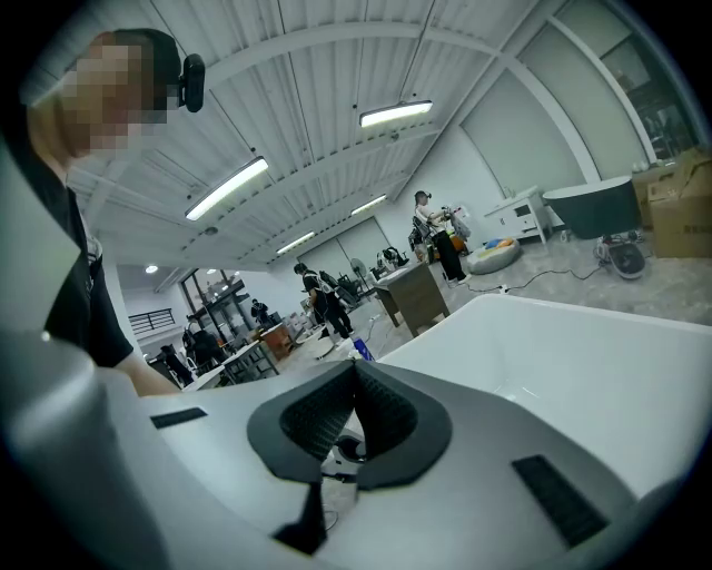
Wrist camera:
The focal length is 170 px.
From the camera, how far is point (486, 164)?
2.4 m
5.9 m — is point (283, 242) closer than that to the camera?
Yes
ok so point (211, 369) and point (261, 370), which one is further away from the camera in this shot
Point (261, 370)
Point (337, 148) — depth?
2.3 m
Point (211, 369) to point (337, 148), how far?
4.3 m
